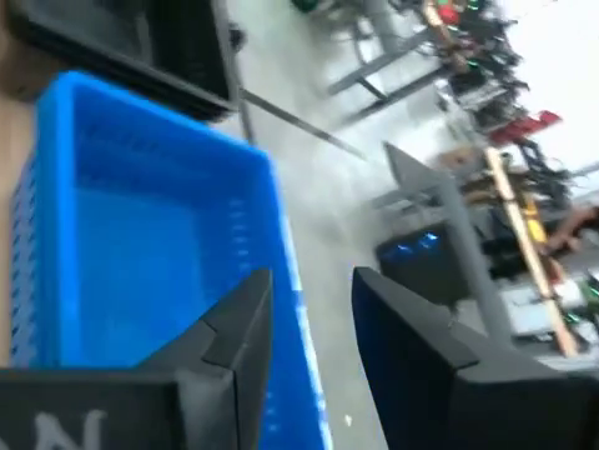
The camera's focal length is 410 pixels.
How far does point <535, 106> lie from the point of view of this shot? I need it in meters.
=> Point <535, 106> sits about 3.36 m away.
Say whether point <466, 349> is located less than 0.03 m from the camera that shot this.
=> No.
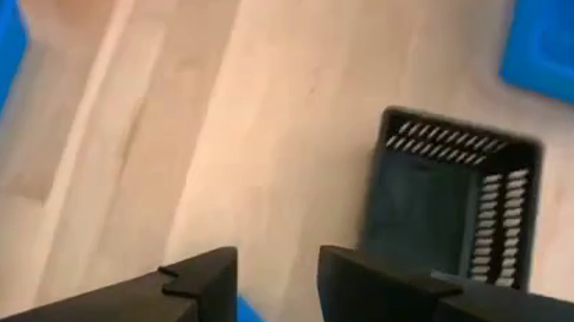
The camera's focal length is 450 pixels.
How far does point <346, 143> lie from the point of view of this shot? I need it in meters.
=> Point <346, 143> sits about 0.35 m away.
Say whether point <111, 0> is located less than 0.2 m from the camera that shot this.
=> No.
